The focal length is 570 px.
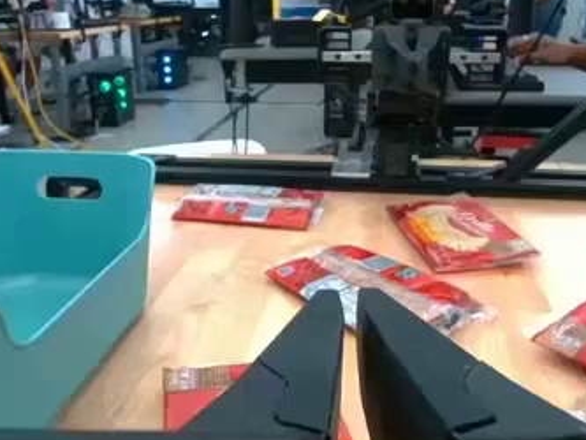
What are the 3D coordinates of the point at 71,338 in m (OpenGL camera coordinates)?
(-0.132, -0.071, -0.339)

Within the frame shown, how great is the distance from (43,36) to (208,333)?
4685 millimetres

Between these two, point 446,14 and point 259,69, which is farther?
point 259,69

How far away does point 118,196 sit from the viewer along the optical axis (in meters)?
0.477

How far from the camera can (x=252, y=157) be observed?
33.12 inches

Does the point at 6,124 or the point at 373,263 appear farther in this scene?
the point at 6,124

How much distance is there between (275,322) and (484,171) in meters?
0.411

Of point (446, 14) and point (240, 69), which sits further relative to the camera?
point (240, 69)

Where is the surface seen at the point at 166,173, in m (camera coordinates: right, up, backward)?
(-0.175, 0.064, -0.791)

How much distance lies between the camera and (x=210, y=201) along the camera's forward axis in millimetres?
707

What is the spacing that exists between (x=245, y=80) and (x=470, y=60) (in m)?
0.640

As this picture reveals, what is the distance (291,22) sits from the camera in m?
1.111

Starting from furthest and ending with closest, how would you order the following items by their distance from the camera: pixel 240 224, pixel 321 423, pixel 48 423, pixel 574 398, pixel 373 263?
1. pixel 240 224
2. pixel 373 263
3. pixel 574 398
4. pixel 48 423
5. pixel 321 423

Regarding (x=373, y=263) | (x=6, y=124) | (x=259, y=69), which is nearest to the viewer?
(x=373, y=263)

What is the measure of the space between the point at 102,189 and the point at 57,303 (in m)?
0.105

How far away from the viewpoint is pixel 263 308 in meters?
0.476

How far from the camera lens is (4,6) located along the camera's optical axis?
4.241 meters

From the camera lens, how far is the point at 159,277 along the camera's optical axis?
534mm

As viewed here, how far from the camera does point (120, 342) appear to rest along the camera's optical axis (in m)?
0.434

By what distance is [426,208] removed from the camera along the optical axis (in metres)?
0.650

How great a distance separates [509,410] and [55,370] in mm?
316

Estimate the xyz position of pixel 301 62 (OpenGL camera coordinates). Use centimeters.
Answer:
(1.7, 29.8, -108.0)

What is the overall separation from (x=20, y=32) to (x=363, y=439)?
183.23 inches
